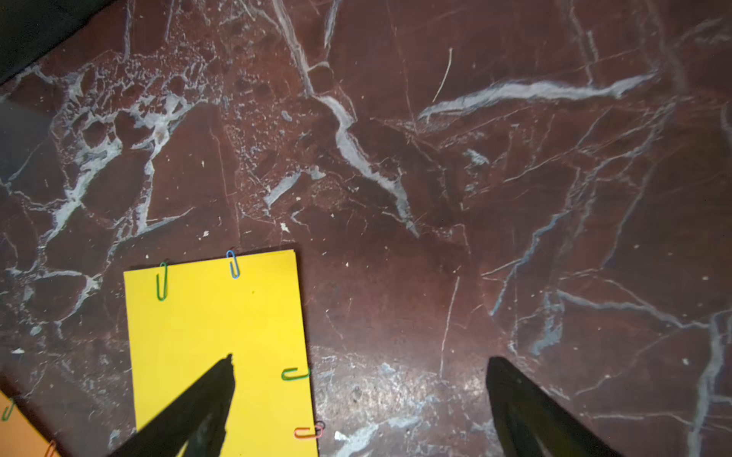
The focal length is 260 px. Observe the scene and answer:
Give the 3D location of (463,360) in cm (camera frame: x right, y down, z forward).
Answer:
(6.5, 8.0, 16.1)

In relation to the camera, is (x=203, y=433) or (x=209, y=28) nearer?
(x=203, y=433)

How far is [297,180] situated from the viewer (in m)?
0.186

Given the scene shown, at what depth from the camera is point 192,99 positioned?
8.07 inches

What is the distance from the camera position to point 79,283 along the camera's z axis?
0.221m

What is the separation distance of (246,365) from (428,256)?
151 mm

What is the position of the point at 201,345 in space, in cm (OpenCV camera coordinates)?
(-12.1, 8.6, 19.6)

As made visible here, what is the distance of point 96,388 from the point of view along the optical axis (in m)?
0.214

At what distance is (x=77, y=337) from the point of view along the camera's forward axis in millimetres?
220

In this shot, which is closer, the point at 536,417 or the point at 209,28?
the point at 536,417

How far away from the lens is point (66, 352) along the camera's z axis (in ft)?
0.726

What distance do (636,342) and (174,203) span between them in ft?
1.048

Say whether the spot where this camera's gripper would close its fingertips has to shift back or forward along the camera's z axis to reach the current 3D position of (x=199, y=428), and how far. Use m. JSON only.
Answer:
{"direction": "back", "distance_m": 0.018}

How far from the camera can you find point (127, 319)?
0.211 metres

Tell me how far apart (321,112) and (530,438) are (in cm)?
19.0

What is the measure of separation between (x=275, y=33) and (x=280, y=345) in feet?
0.705

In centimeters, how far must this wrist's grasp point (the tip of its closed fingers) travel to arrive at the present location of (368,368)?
8.7

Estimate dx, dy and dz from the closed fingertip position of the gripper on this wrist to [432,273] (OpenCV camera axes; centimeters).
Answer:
(4.7, -2.2, 7.1)

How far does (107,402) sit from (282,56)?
0.296 m

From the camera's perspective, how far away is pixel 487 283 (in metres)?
0.160

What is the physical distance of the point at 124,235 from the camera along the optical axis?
21.4cm

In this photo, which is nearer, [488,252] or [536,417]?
[536,417]

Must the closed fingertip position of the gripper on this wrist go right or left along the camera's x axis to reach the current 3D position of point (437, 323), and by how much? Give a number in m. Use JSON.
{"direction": "right", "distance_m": 0.049}

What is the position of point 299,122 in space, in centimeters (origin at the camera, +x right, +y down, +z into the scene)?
(-4.4, -7.0, 18.7)

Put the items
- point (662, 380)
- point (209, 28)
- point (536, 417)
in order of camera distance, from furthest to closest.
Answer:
point (209, 28) > point (662, 380) > point (536, 417)

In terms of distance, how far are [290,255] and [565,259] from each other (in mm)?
175

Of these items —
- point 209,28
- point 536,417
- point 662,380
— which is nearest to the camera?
point 536,417
